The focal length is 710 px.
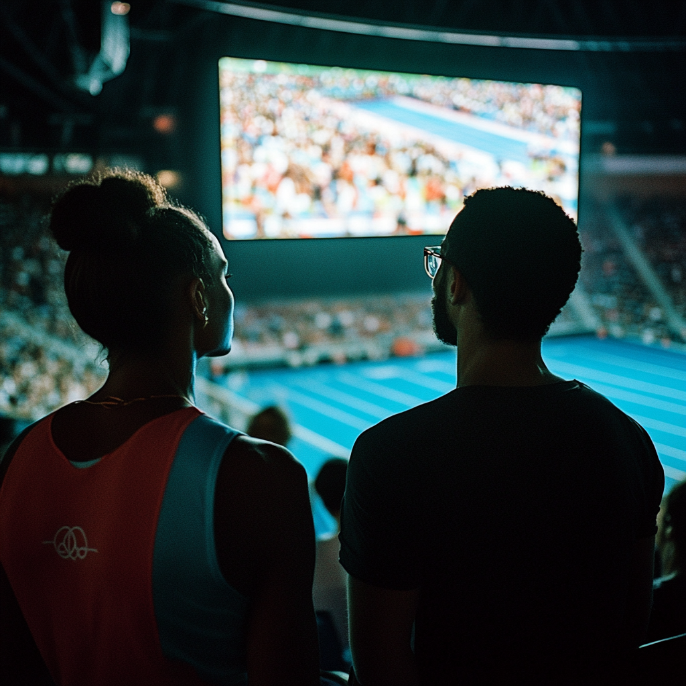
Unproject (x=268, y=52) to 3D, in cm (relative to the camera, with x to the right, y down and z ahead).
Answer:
(-63, -249, 609)

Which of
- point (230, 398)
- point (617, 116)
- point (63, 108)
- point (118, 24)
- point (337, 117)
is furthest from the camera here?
point (617, 116)

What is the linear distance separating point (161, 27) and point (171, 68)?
1288 mm

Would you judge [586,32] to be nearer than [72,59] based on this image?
No

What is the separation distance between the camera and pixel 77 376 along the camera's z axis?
31.7 feet

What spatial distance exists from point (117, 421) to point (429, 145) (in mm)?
6866

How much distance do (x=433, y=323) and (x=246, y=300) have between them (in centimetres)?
682

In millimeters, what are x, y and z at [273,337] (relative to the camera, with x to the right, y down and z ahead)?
(-1285, -93, 13164)

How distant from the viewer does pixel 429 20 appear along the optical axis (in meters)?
7.48

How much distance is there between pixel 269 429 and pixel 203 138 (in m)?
3.68

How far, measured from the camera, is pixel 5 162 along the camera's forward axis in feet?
36.9

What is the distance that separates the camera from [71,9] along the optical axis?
4.24 meters

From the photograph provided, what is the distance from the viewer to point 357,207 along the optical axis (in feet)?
23.5

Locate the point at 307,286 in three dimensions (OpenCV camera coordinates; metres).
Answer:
(-0.39, -0.62, 7.80)

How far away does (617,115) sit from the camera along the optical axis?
12.4 meters

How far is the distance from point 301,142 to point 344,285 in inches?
66.3

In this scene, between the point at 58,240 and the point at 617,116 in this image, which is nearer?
the point at 58,240

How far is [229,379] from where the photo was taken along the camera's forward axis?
11484mm

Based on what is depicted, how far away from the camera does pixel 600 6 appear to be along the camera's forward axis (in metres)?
8.17

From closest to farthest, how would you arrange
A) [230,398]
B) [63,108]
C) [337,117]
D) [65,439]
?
[65,439] < [337,117] < [230,398] < [63,108]

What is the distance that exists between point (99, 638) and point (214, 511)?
8.5 inches

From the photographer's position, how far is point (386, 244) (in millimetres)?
8062
